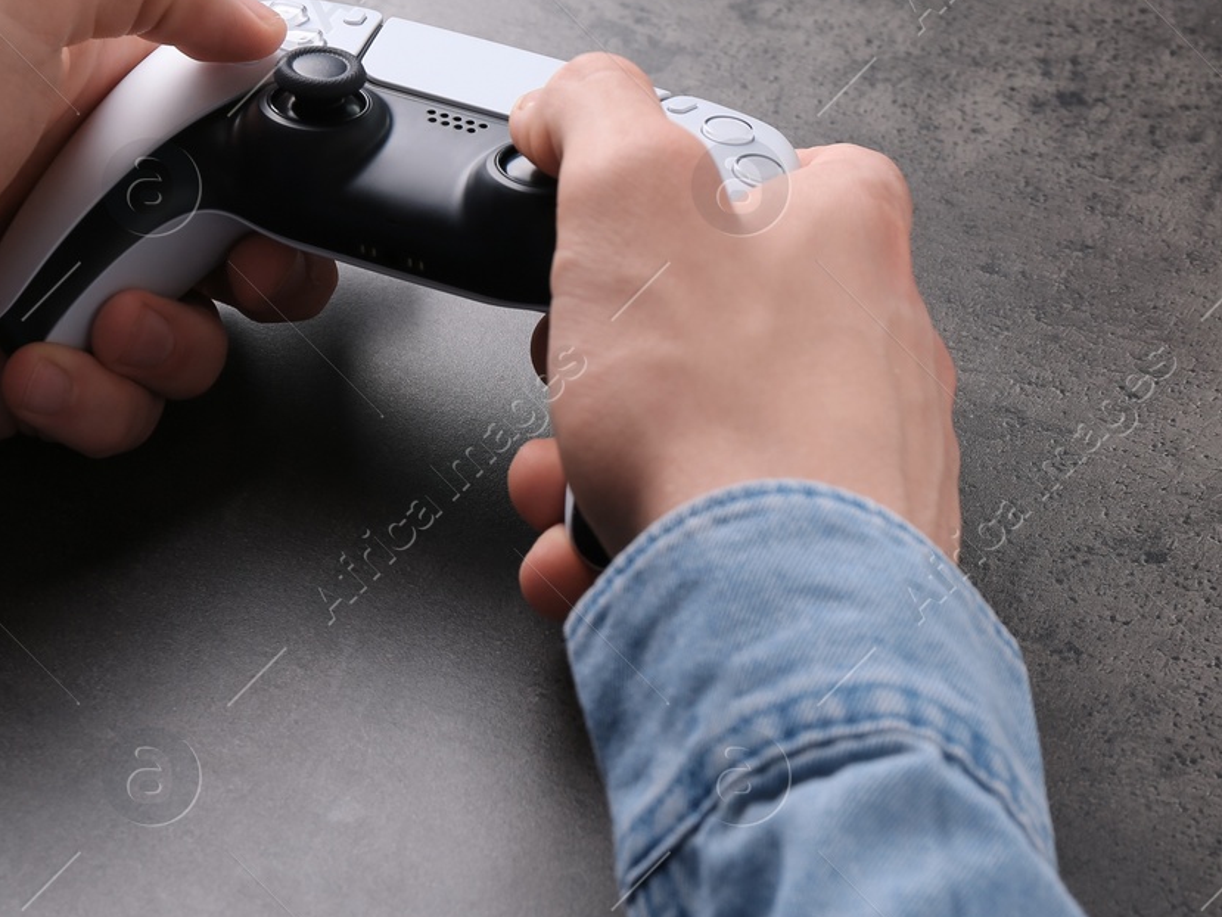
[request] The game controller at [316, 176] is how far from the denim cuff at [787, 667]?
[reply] 171 mm
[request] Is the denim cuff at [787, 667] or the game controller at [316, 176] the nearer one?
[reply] The denim cuff
